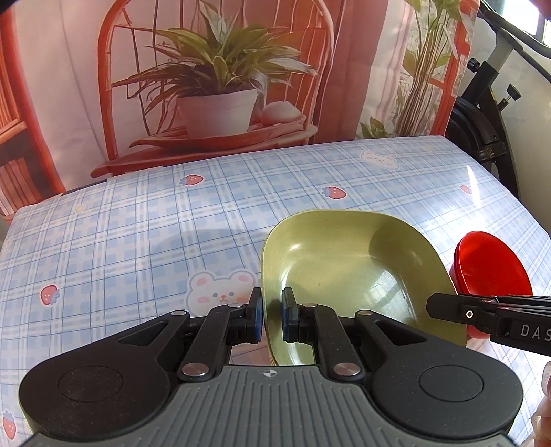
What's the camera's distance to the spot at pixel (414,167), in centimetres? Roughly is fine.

Somewhere near 38 cm.

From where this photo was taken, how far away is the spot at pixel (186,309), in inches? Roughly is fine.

The camera is 8 in from the spot at pixel (186,309).

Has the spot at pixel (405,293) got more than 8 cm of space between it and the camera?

Yes.

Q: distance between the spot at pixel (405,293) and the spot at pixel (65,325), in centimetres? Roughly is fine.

30 cm or so.

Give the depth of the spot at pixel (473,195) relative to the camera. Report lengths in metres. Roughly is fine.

Approximately 0.35 m.

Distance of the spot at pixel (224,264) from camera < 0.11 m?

No.

